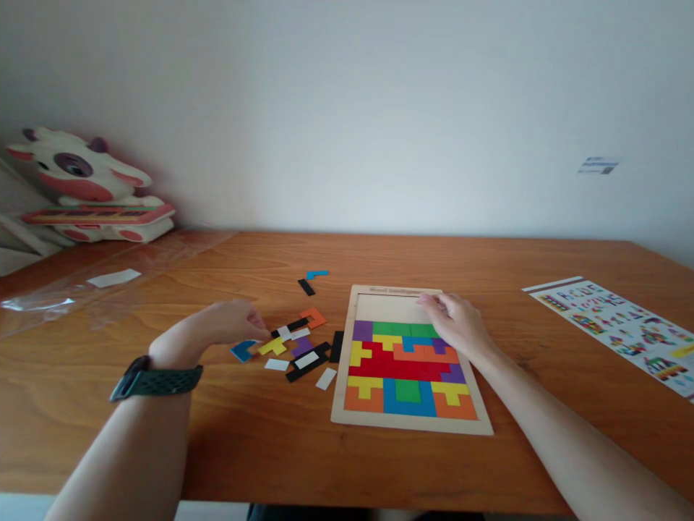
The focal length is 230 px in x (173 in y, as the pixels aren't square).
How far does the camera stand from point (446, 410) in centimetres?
25.6

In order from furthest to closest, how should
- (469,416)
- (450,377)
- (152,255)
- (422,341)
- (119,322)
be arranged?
1. (152,255)
2. (119,322)
3. (422,341)
4. (450,377)
5. (469,416)

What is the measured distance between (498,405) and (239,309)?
355 mm

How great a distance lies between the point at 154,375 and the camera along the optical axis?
21.1 centimetres

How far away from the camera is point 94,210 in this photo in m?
0.605

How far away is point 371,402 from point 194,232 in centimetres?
76.9

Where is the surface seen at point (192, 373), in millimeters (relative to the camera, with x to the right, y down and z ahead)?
(-152, 149, 228)

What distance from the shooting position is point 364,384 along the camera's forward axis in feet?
0.931

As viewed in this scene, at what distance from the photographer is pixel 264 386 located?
28.9 centimetres

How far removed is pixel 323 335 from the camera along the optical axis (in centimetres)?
35.5

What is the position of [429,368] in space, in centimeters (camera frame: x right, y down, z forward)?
(11.3, 19.6, 30.1)

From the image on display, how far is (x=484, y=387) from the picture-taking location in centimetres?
27.6

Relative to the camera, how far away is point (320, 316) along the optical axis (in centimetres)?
38.9

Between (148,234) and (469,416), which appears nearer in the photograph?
(469,416)

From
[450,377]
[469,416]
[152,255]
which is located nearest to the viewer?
[469,416]

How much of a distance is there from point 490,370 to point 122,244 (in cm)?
91.9

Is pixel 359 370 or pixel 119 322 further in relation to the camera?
pixel 119 322

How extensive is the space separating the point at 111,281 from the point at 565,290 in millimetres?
952

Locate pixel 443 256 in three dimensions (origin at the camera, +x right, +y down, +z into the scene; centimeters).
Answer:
(23.9, -1.2, 54.9)

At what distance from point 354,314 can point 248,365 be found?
178mm

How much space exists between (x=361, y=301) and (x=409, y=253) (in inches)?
9.08

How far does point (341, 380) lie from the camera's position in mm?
290

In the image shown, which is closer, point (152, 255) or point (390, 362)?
point (390, 362)
